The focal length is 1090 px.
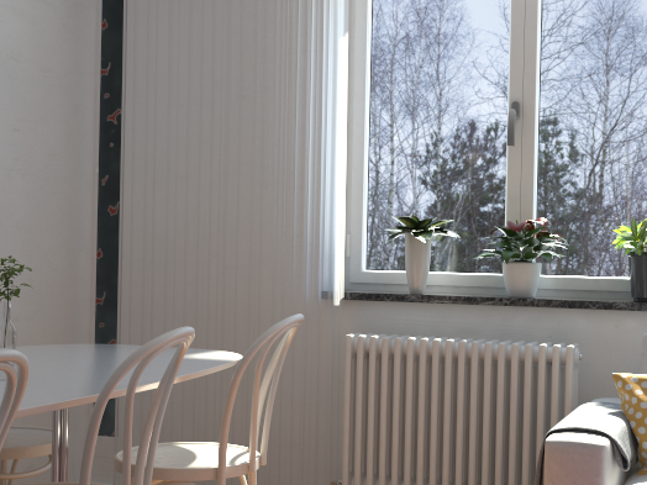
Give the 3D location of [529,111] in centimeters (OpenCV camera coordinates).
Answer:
(82, -52, 434)

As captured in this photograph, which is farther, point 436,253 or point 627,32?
point 436,253

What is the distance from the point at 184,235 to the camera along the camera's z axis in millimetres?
4577

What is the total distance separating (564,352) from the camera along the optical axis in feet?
12.7

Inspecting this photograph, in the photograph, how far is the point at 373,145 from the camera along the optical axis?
4629mm

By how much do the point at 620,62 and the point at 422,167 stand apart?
895 mm

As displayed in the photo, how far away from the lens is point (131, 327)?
15.3 feet

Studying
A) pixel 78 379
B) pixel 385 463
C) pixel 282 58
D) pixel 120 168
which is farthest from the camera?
pixel 120 168

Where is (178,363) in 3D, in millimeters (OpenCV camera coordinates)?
(-336, 281, 2557)

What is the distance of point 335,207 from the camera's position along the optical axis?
433 centimetres

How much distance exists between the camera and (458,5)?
14.8ft

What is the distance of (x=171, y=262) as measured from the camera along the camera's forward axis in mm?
4608

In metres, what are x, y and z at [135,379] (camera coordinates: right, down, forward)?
(-0.39, 0.29, 2.31)

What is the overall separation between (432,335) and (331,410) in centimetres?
50

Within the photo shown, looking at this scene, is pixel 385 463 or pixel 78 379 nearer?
pixel 78 379

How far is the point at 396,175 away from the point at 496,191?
434mm

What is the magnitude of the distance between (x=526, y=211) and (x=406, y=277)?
0.55 meters

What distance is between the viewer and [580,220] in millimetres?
4298

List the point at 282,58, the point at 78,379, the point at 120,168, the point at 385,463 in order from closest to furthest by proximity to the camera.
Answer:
the point at 78,379
the point at 385,463
the point at 282,58
the point at 120,168

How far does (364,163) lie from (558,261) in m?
0.91

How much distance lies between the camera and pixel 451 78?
4.51 m

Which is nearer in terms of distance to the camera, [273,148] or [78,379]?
[78,379]

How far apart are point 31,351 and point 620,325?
2077 mm
